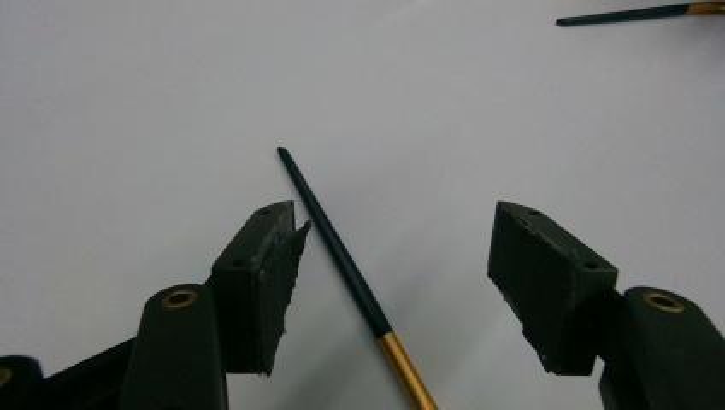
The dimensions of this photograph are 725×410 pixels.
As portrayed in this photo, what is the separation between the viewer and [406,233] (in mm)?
180

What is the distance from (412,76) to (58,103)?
21.3 centimetres

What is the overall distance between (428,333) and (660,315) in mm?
102

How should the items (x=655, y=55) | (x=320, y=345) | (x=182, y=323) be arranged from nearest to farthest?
(x=182, y=323)
(x=320, y=345)
(x=655, y=55)

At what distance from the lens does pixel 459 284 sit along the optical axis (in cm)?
16.8

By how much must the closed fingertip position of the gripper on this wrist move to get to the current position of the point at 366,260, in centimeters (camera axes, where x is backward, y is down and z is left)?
(-5.9, 1.8, 0.8)

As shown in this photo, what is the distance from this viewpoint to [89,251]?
16.9 centimetres

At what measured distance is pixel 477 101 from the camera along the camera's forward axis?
230 millimetres

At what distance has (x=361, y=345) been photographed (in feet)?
0.50

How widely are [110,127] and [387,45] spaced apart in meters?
0.18

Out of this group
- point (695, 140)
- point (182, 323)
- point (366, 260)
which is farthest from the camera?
point (695, 140)

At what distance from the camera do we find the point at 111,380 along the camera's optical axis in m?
0.06

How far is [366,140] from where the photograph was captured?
210 millimetres

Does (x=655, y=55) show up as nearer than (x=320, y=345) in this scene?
No

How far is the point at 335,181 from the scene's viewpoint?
0.637ft

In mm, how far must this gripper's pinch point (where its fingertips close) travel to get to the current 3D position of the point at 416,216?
74

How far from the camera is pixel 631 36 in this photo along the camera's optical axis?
272 millimetres

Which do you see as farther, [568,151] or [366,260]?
[568,151]

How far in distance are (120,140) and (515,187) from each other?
21.6cm

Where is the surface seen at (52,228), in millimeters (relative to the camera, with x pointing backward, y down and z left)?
(-174, 11, 147)

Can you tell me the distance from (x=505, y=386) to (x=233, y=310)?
0.12 metres

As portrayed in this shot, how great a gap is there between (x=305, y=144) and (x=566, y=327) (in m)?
0.16

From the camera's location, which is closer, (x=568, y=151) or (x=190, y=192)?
(x=190, y=192)

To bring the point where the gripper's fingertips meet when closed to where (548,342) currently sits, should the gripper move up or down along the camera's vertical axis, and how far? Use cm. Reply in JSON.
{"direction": "down", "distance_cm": 2.1}

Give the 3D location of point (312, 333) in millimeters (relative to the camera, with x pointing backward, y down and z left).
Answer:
(-154, 53, 21)

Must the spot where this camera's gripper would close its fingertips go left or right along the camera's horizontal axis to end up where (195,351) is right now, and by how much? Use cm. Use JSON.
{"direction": "left", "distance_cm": 3.4}

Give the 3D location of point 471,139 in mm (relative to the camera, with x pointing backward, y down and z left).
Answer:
(-214, -38, -62)
